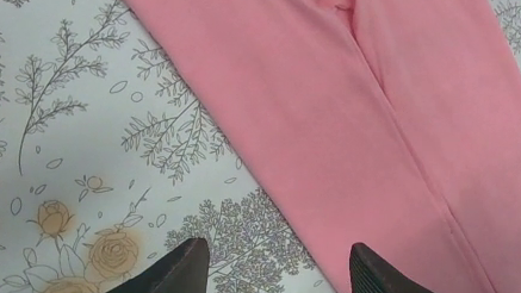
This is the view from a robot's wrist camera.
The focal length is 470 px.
Query: For the next grasp on the pink cloth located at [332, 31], shift left or shift right?
(1) left
(2) right
Result: (2)
Query: Tool tip moves 4 in along its heading. Still short of the pink cloth afterwards?
(1) Yes
(2) No
Result: (1)
